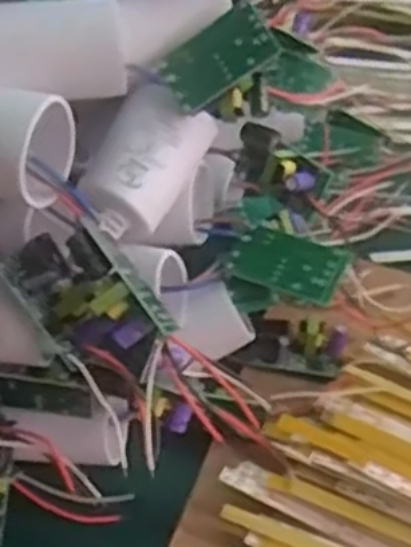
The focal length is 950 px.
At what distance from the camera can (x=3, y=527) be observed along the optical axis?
29.6 cm

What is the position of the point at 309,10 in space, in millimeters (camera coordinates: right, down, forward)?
(58, -145, 548)

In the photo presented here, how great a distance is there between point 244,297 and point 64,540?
103 mm

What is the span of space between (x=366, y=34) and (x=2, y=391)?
340 mm

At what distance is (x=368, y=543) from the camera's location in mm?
307

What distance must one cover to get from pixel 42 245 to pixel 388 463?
0.132 m

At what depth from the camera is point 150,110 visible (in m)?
0.307

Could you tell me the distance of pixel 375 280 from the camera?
410mm

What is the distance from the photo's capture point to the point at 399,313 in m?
0.397

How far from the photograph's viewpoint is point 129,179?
29.6 centimetres

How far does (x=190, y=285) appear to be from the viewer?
319 millimetres

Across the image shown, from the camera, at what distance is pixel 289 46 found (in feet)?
1.207

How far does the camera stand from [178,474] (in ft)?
1.067

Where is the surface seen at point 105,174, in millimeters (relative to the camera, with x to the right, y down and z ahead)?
(-31, -30, 299)

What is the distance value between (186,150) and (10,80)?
6.0 centimetres

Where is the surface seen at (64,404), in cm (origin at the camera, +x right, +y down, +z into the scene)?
(-4.5, 4.2, 29.8)
